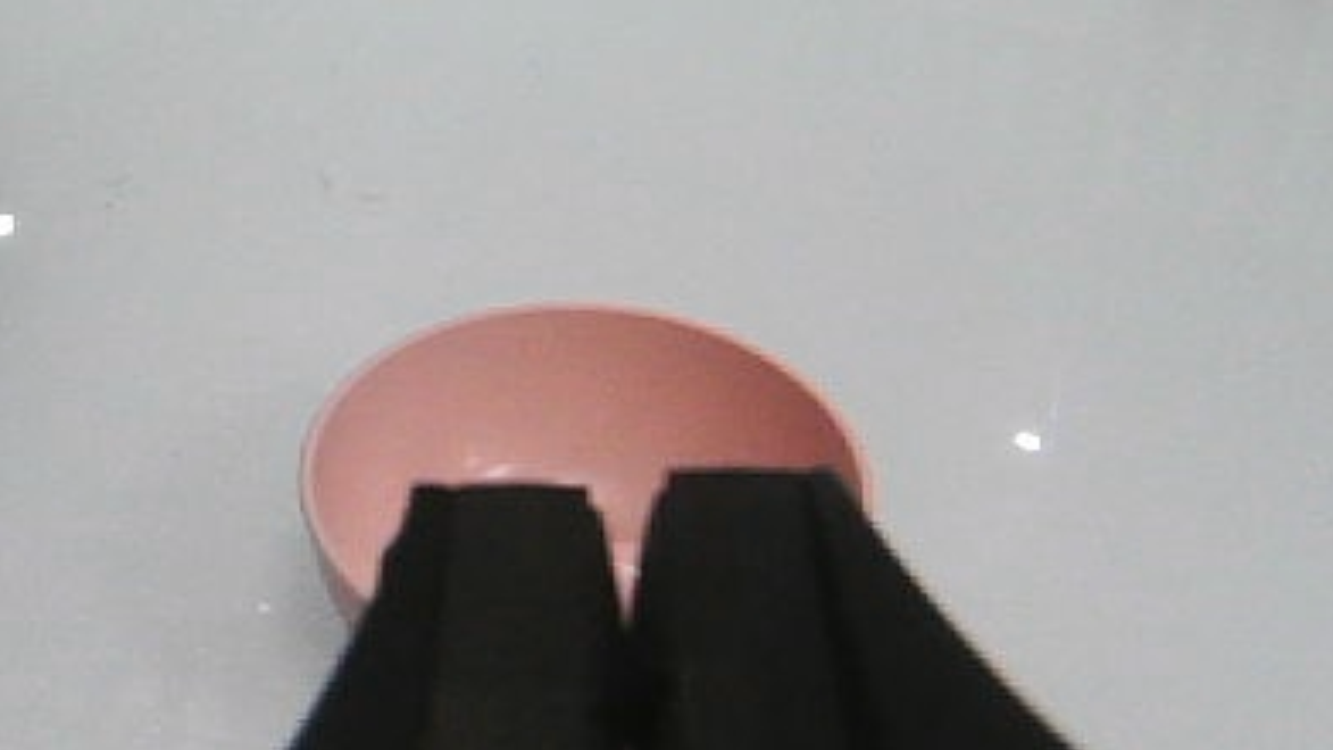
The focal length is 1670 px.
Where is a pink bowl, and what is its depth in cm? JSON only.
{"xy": [584, 397], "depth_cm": 46.2}
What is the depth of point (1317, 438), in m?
0.525
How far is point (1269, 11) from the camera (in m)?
0.822
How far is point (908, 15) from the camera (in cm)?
79.9
